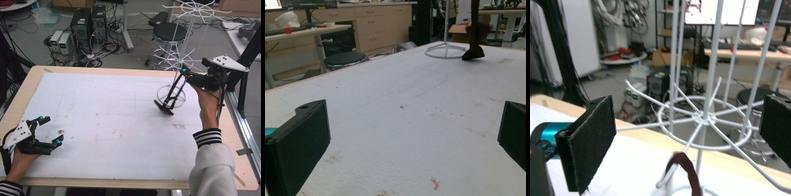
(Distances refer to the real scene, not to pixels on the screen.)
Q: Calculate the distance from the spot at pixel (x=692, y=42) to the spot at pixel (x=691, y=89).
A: 1.4 m
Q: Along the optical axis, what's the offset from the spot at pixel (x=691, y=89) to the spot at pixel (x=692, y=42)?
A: 1.1 m
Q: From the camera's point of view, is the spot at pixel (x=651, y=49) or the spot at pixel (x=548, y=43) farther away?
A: the spot at pixel (x=651, y=49)
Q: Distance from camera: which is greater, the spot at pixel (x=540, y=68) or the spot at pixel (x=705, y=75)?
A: the spot at pixel (x=705, y=75)
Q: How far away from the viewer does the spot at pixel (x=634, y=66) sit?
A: 3.0 m
